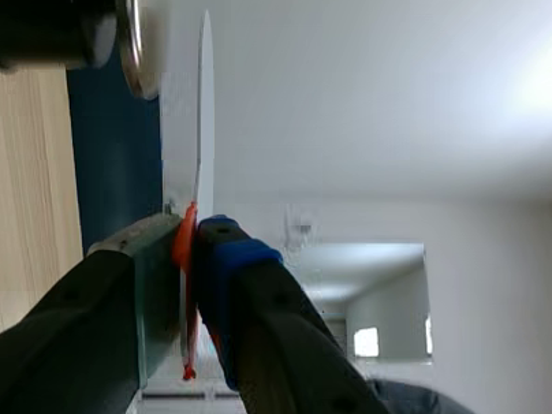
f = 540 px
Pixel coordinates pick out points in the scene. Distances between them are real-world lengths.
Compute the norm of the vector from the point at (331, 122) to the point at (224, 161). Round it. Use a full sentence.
The distance from the point at (331, 122) to the point at (224, 161) is 0.6 metres.

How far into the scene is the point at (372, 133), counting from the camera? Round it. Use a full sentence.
In this image, the depth of the point at (372, 133) is roughly 2.1 metres.

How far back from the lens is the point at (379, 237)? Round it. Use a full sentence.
As far as I can tell, the point at (379, 237) is 2.8 metres from the camera.

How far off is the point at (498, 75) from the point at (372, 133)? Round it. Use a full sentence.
Measured point to point, the point at (372, 133) and the point at (498, 75) are 0.5 metres apart.

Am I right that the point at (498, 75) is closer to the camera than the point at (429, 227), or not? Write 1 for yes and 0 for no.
1

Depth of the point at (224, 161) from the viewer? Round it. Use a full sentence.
The point at (224, 161) lies at roughly 2.4 metres from the camera.

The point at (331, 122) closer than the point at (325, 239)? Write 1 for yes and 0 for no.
1

